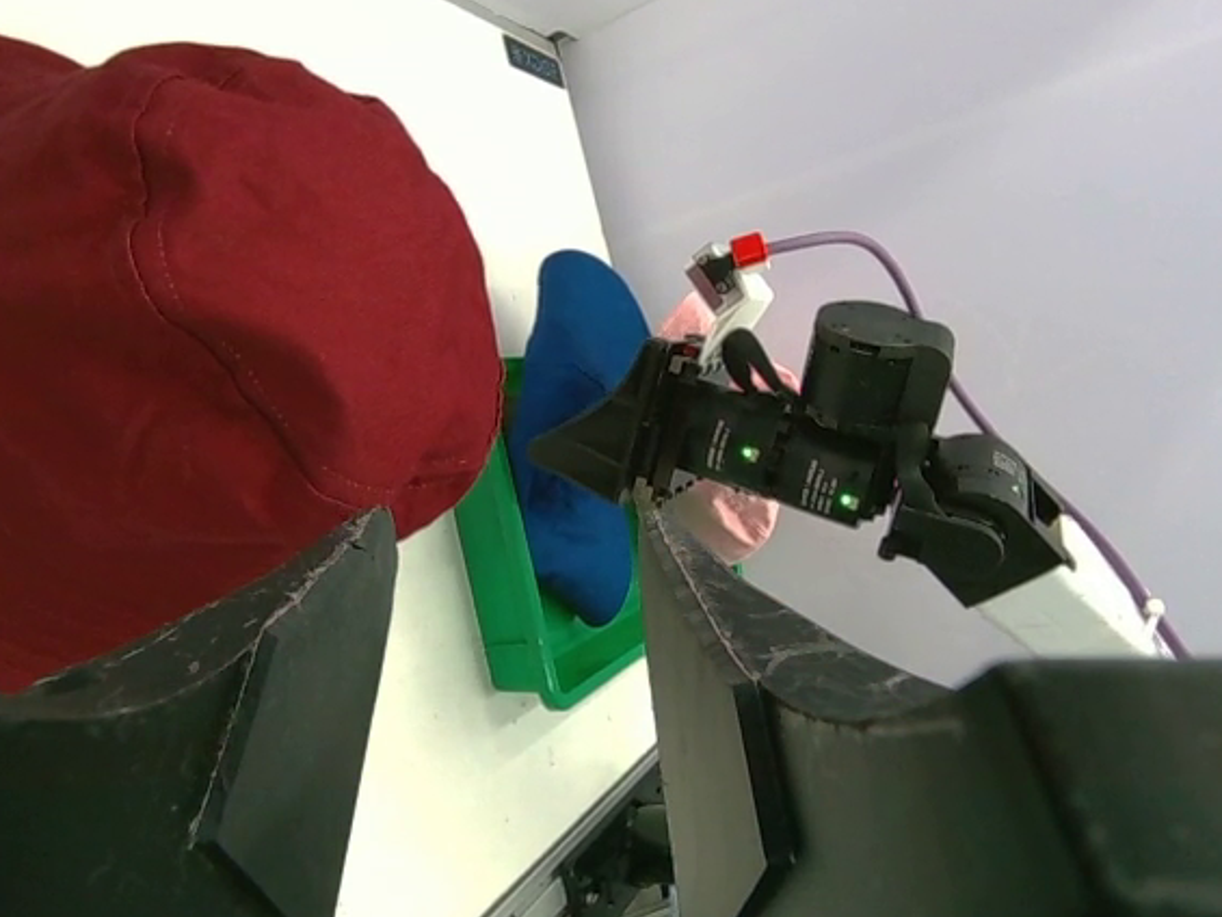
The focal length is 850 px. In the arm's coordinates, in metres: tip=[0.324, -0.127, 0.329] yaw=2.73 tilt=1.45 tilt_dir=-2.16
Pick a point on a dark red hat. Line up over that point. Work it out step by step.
Dark red hat: at (182, 319)
Spot straight below the gripper: (15, 650)
Gap right in the image ≈ -0.028 m, ignoring height (the point only appears right of the landing spot because of the viewpoint)
Gap up in the image ≈ 0.059 m
Image right, in the arm's axes = (cos(yaw), sin(yaw)) = (cos(2.73), sin(2.73)) = (-0.916, 0.400)
Image up, in the arm's axes = (-sin(yaw), cos(yaw)) = (-0.400, -0.916)
Move = gap right × image right + gap up × image up = -0.028 × (-0.916, 0.400) + 0.059 × (-0.400, -0.916) = (0.002, -0.065) m
New position = tip + move = (0.324, -0.127) + (0.002, -0.065) = (0.326, -0.192) m
Length of the move = √(0.002² + (-0.065)²) = 0.065 m
Already lined up (within 0.02 m)? 0.065 ≥ 0.02, so no
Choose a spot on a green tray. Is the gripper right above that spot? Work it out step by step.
Green tray: at (543, 652)
Spot straight below the gripper: (15, 650)
Gap right in the image ≈ 0.360 m
Gap up in the image ≈ 0.075 m
Image right, in the arm's axes = (cos(yaw), sin(yaw)) = (cos(2.73), sin(2.73)) = (-0.916, 0.400)
Image up, in the arm's axes = (-sin(yaw), cos(yaw)) = (-0.400, -0.916)
Move = gap right × image right + gap up × image up = 0.360 × (-0.916, 0.400) + 0.075 × (-0.400, -0.916) = (-0.360, 0.075) m
New position = tip + move = (0.324, -0.127) + (-0.360, 0.075) = (-0.036, -0.052) m
Length of the move = √((-0.360)² + 0.075²) = 0.368 m
Lined up (within 0.02 m)? 0.368 ≥ 0.02, so no
